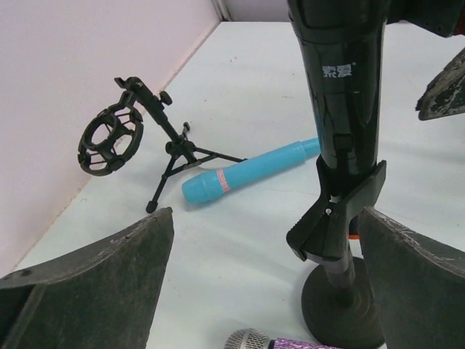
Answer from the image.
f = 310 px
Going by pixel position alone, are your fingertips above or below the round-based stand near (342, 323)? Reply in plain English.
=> The fingertips appear above the round-based stand near (342, 323) in the picture.
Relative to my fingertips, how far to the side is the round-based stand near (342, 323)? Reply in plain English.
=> In the left-right direction, the round-based stand near (342, 323) is displaced from the claw by 8.3 cm to the right.
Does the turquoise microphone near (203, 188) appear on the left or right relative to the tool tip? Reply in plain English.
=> Compared with the jaws, the turquoise microphone near (203, 188) is off to the left.
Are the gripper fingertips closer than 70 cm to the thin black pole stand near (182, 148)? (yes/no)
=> yes
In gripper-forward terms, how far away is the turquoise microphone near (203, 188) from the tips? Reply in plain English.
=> In the pointing direction, the distance still to close between the jaws and the turquoise microphone near (203, 188) is 21.3 cm.
